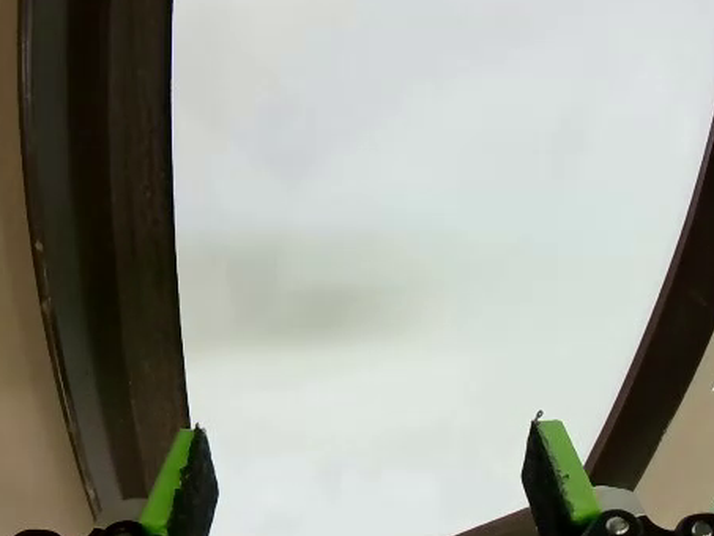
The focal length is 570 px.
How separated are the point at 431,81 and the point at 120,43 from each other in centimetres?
8.9

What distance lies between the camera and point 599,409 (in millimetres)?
286

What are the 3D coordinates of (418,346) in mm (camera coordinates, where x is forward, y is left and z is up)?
(210, -23, -29)

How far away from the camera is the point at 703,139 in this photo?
0.223 metres

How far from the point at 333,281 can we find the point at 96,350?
0.077m

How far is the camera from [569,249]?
0.717ft

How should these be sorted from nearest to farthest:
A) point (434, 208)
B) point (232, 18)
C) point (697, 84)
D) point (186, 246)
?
1. point (232, 18)
2. point (186, 246)
3. point (434, 208)
4. point (697, 84)

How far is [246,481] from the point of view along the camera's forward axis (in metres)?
0.210

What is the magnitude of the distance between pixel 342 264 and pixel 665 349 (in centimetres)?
19.7

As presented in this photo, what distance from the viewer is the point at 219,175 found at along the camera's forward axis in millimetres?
152

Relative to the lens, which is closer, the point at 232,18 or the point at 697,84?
the point at 232,18

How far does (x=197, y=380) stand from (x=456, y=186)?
10.6 centimetres

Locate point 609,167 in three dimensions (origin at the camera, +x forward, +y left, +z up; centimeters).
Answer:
(20.7, -9.9, 3.9)

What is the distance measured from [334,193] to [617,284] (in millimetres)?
148

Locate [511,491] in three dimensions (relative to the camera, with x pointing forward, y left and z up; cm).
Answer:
(29.1, -8.5, -12.4)

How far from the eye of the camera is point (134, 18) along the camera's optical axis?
0.409 feet

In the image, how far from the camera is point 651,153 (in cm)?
21.3

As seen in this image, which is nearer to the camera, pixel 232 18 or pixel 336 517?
pixel 232 18

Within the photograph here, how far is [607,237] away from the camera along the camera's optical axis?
0.735 feet

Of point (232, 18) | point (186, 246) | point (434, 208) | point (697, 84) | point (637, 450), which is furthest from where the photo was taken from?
point (637, 450)

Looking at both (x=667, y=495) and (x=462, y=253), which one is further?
(x=667, y=495)

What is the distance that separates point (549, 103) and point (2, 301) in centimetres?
18.8

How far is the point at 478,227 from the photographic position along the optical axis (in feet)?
0.640
